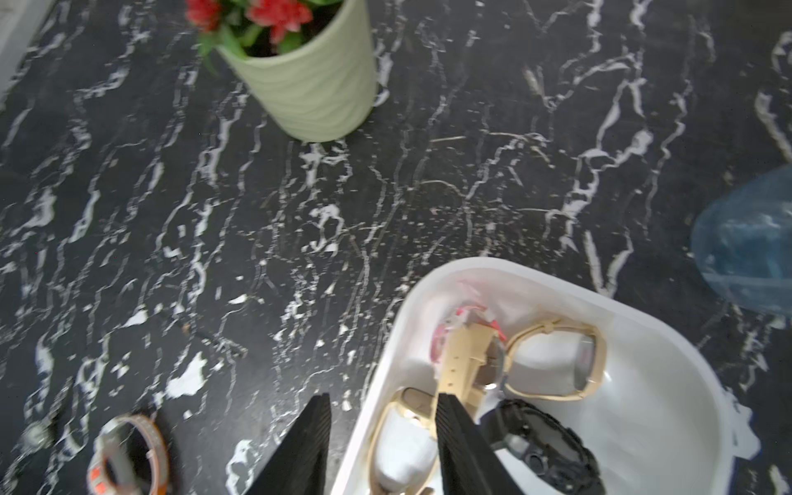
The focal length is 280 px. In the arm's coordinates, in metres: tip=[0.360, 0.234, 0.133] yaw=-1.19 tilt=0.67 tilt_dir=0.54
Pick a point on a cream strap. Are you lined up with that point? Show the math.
Cream strap: at (559, 324)
Going straight down, the gripper lands at: (412, 355)
Gap right in the image: about 0.101 m
Gap up in the image: about 0.023 m
Image right, in the arm's axes = (cos(yaw), sin(yaw)) = (cos(-1.19), sin(-1.19)) = (0.372, -0.928)
Image up, in the arm's axes = (-sin(yaw), cos(yaw)) = (0.928, 0.372)
Move = gap right * image right + gap up * image up = 0.101 * (0.372, -0.928) + 0.023 * (0.928, 0.372) = (0.059, -0.085) m
New position = tip + move = (0.360, 0.234) + (0.059, -0.085) = (0.419, 0.149) m
Length of the move = sqrt(0.059^2 + (-0.085)^2) = 0.103 m
Lined up (within 0.02 m)? 0.103 >= 0.02, so no
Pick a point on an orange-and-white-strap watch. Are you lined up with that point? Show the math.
Orange-and-white-strap watch: at (108, 451)
Going straight down, the gripper lands at: (412, 355)
Gap right in the image: about -0.236 m
Gap up in the image: about -0.073 m
Image right, in the arm's axes = (cos(yaw), sin(yaw)) = (cos(-1.19), sin(-1.19)) = (0.372, -0.928)
Image up, in the arm's axes = (-sin(yaw), cos(yaw)) = (0.928, 0.372)
Move = gap right * image right + gap up * image up = -0.236 * (0.372, -0.928) + (-0.073) * (0.928, 0.372) = (-0.156, 0.192) m
New position = tip + move = (0.360, 0.234) + (-0.156, 0.192) = (0.204, 0.426) m
Length of the move = sqrt((-0.156)^2 + 0.192^2) = 0.247 m
Lined up (within 0.02 m)? 0.247 >= 0.02, so no
